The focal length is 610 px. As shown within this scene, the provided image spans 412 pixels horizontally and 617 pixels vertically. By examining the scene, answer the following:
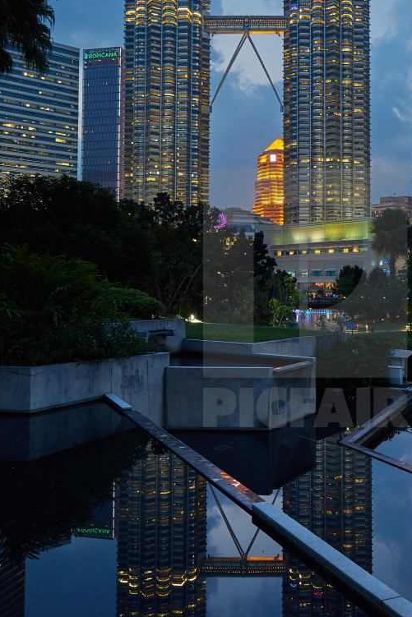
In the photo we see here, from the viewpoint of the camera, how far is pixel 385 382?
18421 mm

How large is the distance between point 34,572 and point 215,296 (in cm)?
2854

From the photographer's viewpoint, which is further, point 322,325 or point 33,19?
point 322,325

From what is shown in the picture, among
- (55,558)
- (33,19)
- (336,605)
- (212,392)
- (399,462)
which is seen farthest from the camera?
(33,19)

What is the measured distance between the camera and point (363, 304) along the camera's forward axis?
3396cm

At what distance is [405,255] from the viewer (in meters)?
66.5

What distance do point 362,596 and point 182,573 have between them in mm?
1889

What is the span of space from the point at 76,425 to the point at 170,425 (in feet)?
10.8

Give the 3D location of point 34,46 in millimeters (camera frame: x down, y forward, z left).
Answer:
(-8050, 19287, 5101)

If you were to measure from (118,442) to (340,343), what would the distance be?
9826 mm

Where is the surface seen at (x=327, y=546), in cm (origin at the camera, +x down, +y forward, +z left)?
(249, 654, -131)

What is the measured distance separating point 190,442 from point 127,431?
5.09ft

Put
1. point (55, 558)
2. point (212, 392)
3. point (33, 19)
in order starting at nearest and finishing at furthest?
1. point (55, 558)
2. point (212, 392)
3. point (33, 19)

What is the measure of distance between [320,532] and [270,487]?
204 centimetres

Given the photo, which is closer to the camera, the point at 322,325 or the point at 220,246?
the point at 322,325

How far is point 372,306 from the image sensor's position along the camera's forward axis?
34.5 metres

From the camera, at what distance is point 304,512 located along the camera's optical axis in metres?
8.44

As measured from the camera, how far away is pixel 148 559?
6.87 meters

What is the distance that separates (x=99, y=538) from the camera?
7468 mm

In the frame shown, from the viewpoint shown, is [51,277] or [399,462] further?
[51,277]

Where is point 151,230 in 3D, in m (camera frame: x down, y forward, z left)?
(-4.77, 37.79, 3.04)

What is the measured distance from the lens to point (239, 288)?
32059 millimetres

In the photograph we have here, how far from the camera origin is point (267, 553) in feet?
22.6
